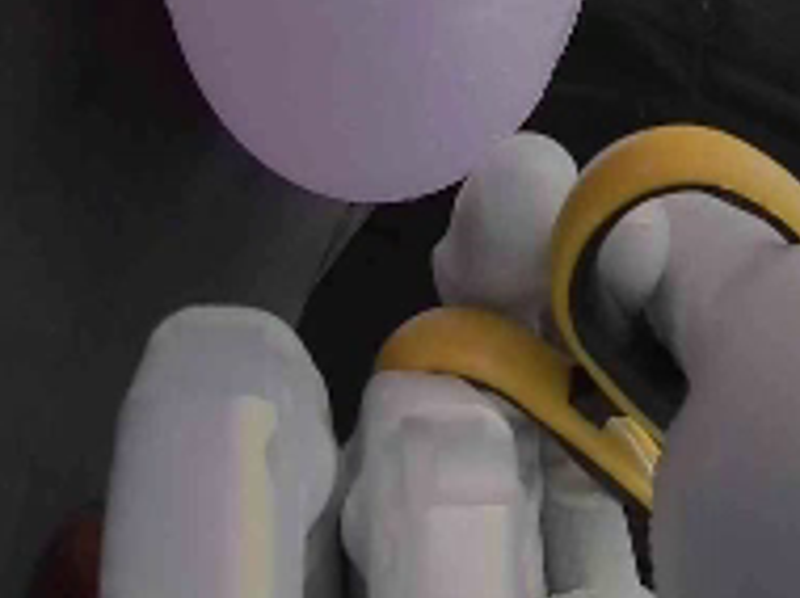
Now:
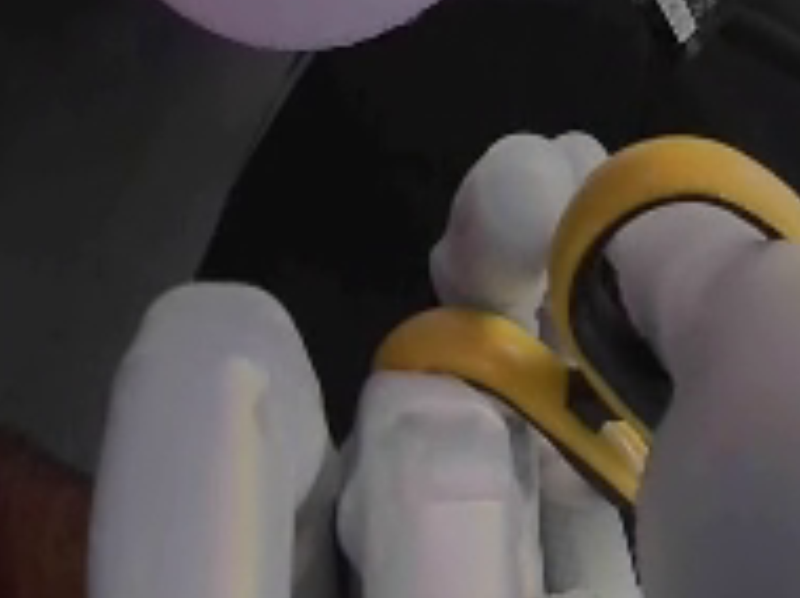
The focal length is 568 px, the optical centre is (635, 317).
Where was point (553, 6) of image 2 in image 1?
[602, 107]
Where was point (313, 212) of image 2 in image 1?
[379, 308]
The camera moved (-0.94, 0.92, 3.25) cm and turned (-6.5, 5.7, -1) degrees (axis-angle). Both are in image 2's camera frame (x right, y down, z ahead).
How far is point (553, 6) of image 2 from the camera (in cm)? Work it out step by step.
Match in image 1: (602, 107)
Lens distortion: too large to triangulate
Estimated depth ≈ 84.2 cm
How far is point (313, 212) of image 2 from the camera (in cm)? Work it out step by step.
Match in image 1: (379, 308)
Lens distortion: too large to triangulate
Estimated depth ≈ 61.3 cm
